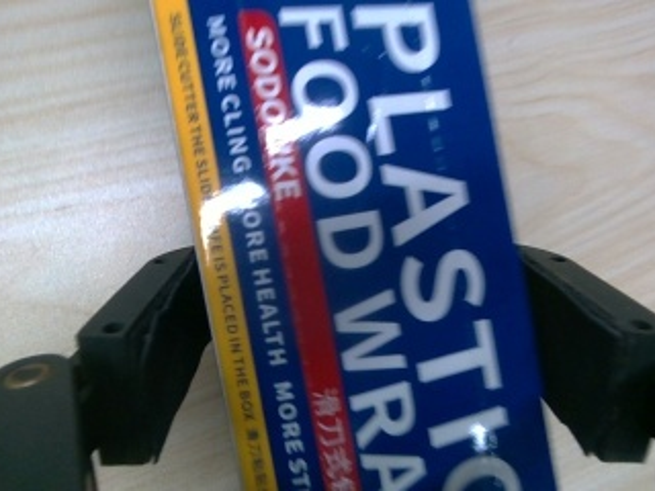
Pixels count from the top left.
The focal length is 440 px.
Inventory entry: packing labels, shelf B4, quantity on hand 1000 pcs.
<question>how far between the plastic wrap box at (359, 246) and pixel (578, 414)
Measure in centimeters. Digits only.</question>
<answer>4.8</answer>
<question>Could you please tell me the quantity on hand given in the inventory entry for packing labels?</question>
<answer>1000 pcs</answer>
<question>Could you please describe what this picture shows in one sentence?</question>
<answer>A blue box of plastic food wrap with a yellow edge and a red stripe sits between two black gripper fingers above a light wood-grain surface.</answer>
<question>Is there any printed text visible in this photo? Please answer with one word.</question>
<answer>Yes</answer>
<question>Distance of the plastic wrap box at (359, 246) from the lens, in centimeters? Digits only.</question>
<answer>8.3</answer>
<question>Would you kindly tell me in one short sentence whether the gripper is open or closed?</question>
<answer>The gripper is open, with its fingers apart on either side of an item.</answer>
